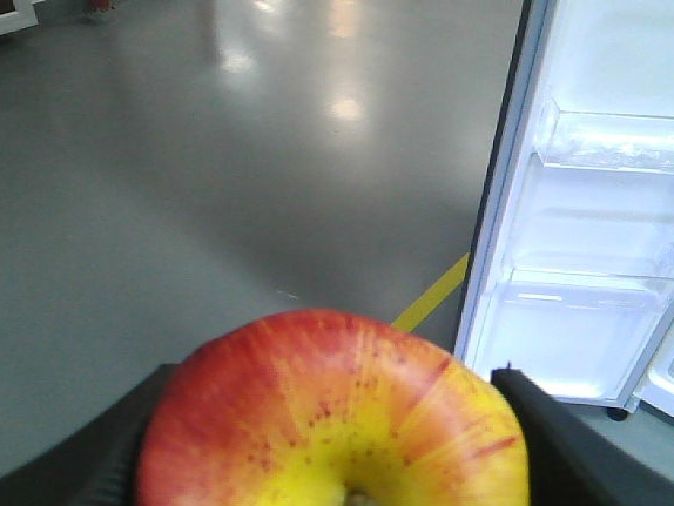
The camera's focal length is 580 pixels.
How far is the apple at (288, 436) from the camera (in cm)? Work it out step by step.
Physical span ≈ 6.0 cm
Edges: (145, 436), (523, 436)
Span in pixels = 523 − 145 = 378 px
Distance from the camera = focal length × physical span ÷ span in pixels = 580 × 6.0 ÷ 378 = 9.2 cm
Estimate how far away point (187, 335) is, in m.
1.505
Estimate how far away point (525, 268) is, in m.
1.036
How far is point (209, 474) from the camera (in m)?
0.085
